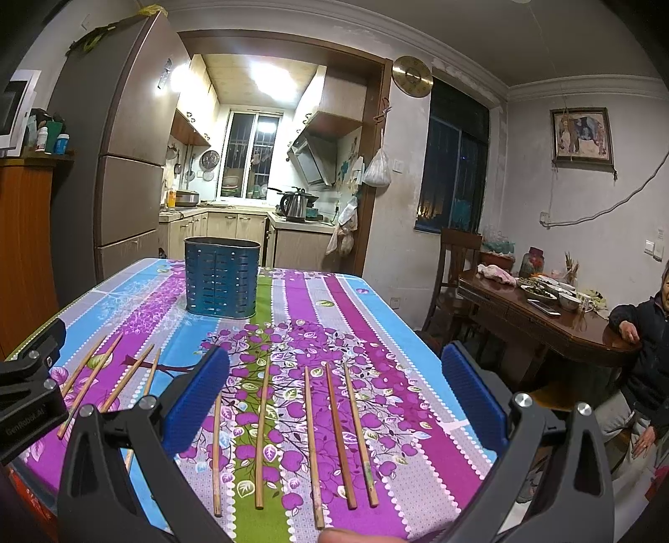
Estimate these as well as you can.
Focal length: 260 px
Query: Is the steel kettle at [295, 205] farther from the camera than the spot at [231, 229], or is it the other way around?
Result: the spot at [231, 229]
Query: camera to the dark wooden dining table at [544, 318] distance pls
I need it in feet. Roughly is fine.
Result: 2 ft
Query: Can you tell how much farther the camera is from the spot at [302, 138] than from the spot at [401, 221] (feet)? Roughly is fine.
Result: 2 ft
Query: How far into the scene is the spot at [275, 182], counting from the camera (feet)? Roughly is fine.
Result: 11 ft
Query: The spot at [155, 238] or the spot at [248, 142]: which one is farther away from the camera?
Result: the spot at [248, 142]
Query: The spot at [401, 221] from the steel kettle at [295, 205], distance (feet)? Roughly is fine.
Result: 3 ft
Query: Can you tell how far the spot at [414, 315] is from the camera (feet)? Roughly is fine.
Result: 7 ft
